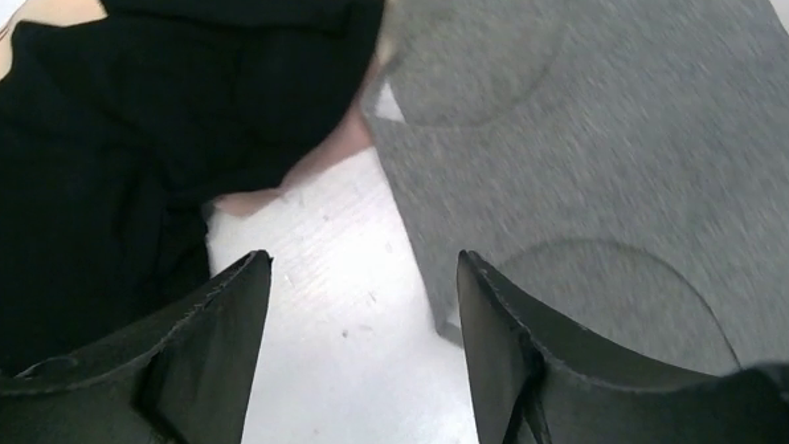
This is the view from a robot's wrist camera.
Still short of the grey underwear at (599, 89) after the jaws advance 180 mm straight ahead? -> no
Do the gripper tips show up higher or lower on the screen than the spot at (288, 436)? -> higher
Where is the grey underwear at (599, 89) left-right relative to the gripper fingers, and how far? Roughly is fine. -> 12 cm to the right
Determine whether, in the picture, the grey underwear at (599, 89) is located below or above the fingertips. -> above
